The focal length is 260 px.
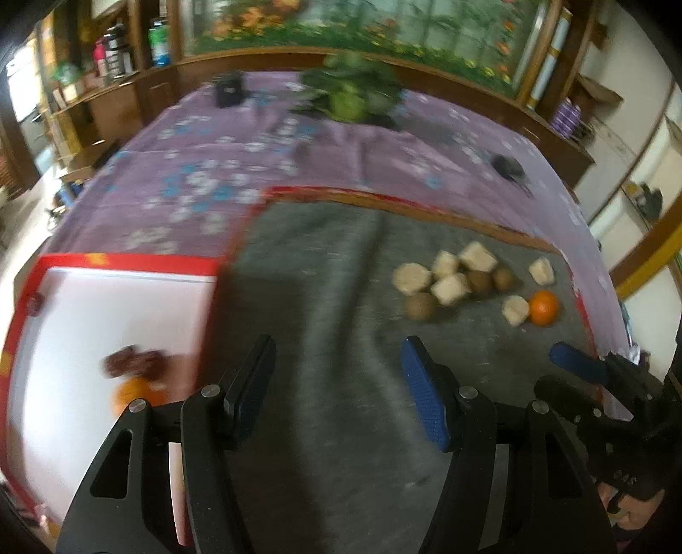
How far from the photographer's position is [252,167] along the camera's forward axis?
267 mm

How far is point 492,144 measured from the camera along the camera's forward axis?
0.414 meters

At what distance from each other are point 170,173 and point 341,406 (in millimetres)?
312

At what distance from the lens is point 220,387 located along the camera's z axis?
0.075m

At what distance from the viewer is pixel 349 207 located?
0.235 meters

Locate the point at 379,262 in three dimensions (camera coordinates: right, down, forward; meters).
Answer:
(0.033, -0.013, 0.211)

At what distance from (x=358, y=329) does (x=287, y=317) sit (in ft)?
0.163

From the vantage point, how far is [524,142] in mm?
463

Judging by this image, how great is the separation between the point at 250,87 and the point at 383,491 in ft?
2.110

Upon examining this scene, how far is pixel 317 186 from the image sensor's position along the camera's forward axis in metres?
0.244

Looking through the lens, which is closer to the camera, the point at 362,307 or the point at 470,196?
the point at 362,307

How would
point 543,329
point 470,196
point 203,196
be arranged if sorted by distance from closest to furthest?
1. point 543,329
2. point 203,196
3. point 470,196

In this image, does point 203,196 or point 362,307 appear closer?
point 362,307

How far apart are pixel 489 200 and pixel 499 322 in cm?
16.5

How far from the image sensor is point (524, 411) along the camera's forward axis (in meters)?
0.063

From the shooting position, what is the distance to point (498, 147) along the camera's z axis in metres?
0.411

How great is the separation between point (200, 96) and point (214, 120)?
0.143 meters

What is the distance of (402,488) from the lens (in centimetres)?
12.2

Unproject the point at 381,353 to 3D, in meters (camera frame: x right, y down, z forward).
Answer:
(0.029, 0.050, 0.171)

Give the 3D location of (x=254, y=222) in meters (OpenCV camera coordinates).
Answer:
(-0.072, -0.048, 0.216)

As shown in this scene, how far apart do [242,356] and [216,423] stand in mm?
97

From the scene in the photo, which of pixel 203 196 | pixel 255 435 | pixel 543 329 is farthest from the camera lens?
pixel 203 196

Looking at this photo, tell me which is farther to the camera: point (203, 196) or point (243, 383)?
point (203, 196)
